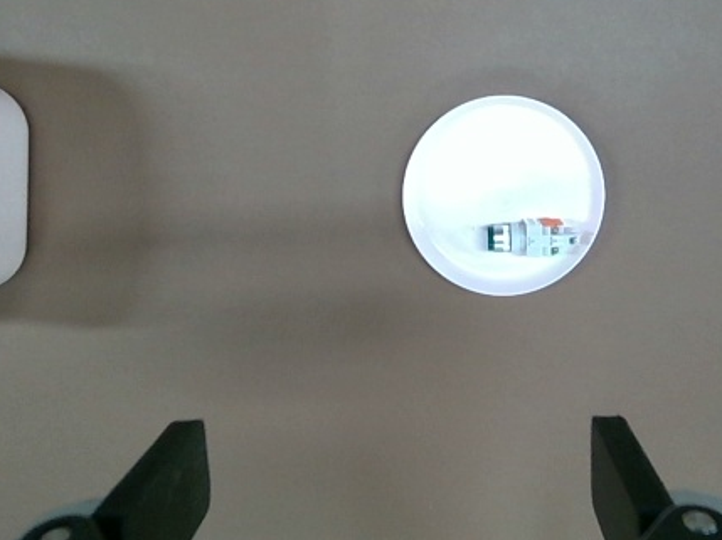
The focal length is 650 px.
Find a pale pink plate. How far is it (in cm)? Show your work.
Pixel: (483, 165)
Opposite edges: (401, 195), (605, 195)
Size in pixels = 605 − 401 = 204 px
Actual size ≈ 18.7 cm
Distance from the camera = focal length × actual size ÷ size in pixels = 650 × 18.7 ÷ 204 = 59.6 cm
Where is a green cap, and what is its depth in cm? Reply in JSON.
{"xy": [534, 238], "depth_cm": 58.3}
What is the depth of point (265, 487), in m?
0.66
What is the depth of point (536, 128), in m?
0.60
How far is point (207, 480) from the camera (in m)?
0.16
